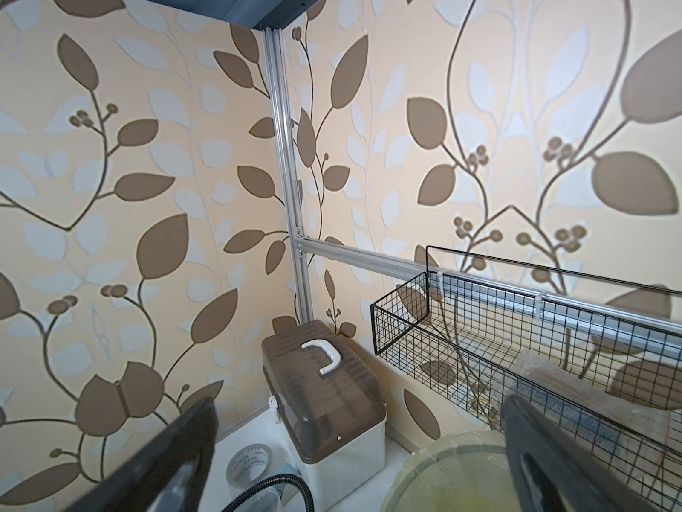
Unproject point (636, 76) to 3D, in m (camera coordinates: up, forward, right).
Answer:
(0.180, 0.285, 0.316)

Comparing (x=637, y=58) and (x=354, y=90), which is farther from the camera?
(x=354, y=90)

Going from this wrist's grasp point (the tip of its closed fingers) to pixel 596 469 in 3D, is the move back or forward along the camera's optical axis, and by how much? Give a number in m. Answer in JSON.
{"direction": "back", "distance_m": 0.033}

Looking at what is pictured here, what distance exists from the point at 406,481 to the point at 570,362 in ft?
0.897

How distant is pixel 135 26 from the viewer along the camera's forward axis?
61.4 centimetres

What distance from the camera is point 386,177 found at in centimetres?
58.8

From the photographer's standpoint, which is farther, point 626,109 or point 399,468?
point 399,468

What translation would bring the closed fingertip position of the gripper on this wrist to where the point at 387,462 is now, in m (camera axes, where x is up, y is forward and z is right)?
(-0.389, 0.561, 0.101)

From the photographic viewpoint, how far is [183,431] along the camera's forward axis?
0.084 m

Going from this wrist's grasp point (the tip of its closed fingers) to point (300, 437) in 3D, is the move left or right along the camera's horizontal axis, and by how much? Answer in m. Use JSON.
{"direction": "left", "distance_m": 0.081}

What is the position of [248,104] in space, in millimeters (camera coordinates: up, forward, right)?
(381, 779, -246)

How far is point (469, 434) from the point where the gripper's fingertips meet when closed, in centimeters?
35.7

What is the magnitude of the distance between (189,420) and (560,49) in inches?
19.00

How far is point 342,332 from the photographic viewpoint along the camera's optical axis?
838 millimetres

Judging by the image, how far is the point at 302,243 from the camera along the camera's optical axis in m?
0.884

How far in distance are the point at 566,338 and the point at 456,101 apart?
1.200 ft

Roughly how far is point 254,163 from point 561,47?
69.9 cm

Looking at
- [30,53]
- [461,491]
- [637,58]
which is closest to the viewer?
[637,58]

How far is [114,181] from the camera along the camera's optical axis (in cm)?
63.1

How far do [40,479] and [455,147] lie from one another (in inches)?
39.68

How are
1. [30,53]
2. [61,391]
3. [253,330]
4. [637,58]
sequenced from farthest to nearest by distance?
1. [253,330]
2. [61,391]
3. [30,53]
4. [637,58]

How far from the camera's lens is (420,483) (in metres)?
0.370

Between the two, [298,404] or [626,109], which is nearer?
[626,109]

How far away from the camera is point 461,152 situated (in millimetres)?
452

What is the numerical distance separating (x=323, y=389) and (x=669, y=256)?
1.855 ft

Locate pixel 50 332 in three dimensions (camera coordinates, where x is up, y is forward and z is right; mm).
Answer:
(-141, 605, -575)

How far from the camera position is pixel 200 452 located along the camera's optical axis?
9.2 centimetres
